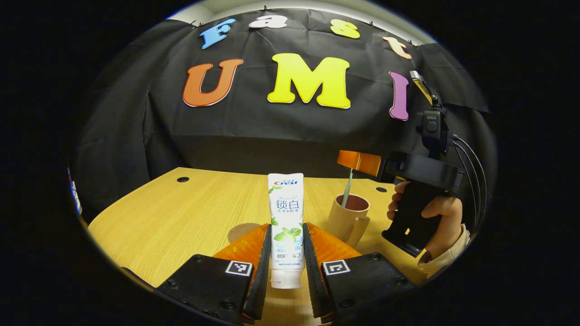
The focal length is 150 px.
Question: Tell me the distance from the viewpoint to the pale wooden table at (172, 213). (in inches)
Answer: Approx. 10.6 in.

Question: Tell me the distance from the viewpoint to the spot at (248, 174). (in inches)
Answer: Approx. 24.4 in.

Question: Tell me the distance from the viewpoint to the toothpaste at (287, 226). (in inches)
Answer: Approx. 4.6 in.

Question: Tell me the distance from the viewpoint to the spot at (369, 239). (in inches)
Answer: Approx. 9.9 in.

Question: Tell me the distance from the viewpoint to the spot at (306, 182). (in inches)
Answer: Approx. 23.1 in.

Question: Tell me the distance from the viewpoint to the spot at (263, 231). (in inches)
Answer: Approx. 4.7 in.

